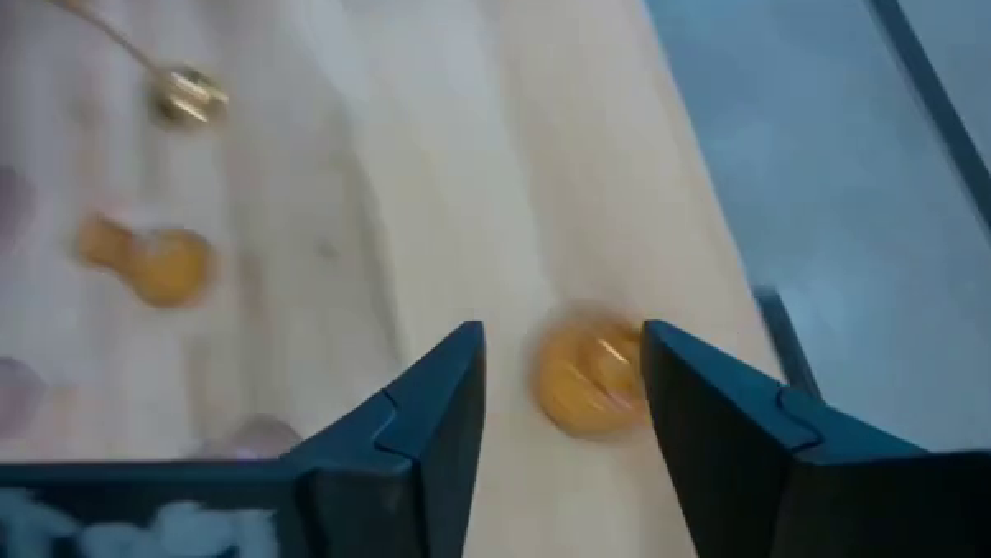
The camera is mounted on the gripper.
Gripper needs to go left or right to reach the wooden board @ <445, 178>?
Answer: Left
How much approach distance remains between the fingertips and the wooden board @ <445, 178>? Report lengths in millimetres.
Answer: 219 mm
